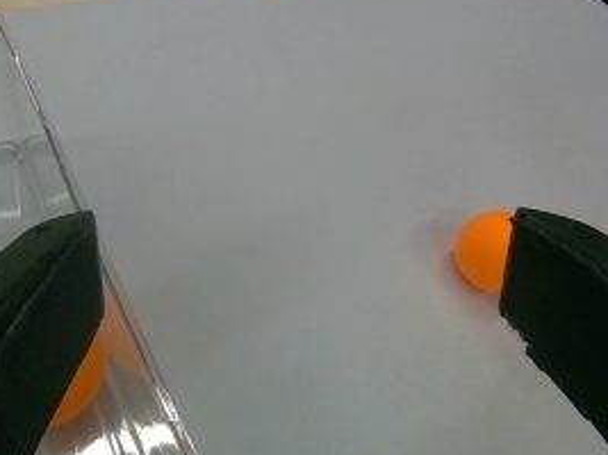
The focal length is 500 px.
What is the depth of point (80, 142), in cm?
25.7
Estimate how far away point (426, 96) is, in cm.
34.1
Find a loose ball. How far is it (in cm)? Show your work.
Pixel: (481, 251)
Opposite edges: (474, 286), (487, 212)
Size in the image = sqrt((487 - 474)^2 + (286 - 212)^2) = 75 px
True size ≈ 3.6 cm
Depth = focal length * true size / size in the image = 500 * 3.6 / 75 = 24.0 cm
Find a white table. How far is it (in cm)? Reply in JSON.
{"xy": [317, 103], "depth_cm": 31.4}
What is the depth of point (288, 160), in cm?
27.9
